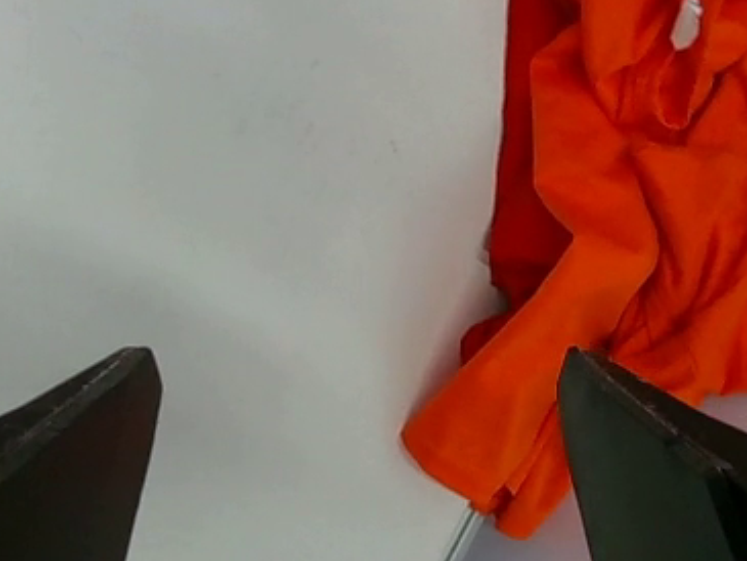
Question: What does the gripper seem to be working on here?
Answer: Handling a piece of clothing or cloth

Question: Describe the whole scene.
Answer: A crumpled, bright orange-red piece of fabric lies on the right side of a plain white surface, hanging partly over its edge. Two dark gripper fingers reach in from the lower left and lower right corners. The rest of the white surface is mostly empty.

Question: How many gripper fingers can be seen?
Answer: Two

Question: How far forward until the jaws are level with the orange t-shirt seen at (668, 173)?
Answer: around 10.1 in

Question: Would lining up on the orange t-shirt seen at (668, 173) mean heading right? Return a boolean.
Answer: true

